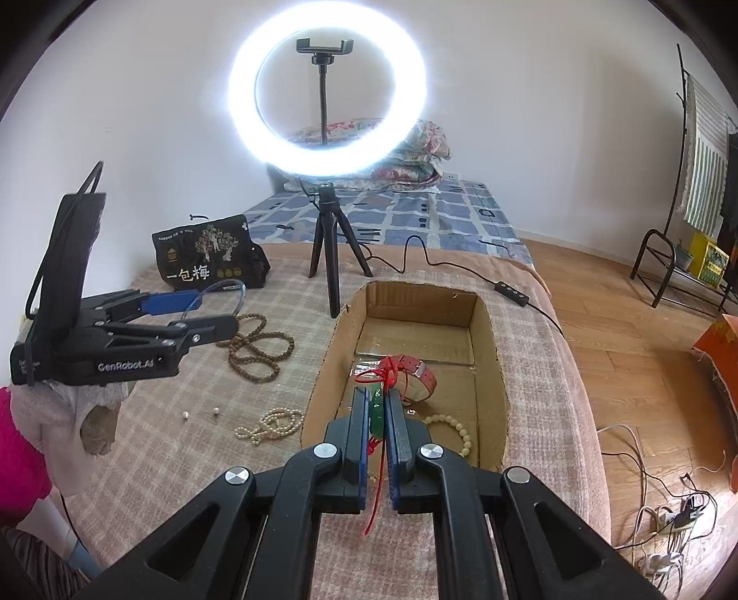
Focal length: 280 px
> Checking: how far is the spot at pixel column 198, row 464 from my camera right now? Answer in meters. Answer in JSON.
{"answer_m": 0.243}
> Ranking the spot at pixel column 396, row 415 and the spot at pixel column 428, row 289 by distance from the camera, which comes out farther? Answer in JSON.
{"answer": "spot at pixel column 428, row 289"}
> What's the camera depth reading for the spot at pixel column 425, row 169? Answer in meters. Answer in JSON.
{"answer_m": 1.041}
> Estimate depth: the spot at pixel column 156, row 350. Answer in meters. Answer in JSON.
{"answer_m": 0.116}
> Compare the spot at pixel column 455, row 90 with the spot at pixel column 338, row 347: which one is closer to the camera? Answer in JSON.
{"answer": "spot at pixel column 338, row 347"}
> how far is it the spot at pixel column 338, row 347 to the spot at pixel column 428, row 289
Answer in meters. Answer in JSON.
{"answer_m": 0.154}
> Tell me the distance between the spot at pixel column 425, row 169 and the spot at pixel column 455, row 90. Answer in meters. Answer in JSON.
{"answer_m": 0.675}
